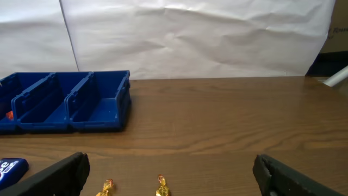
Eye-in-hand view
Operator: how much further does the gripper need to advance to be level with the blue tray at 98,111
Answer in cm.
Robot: 30.0 cm.
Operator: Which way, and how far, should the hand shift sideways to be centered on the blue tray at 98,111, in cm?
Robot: 19.3 cm left.
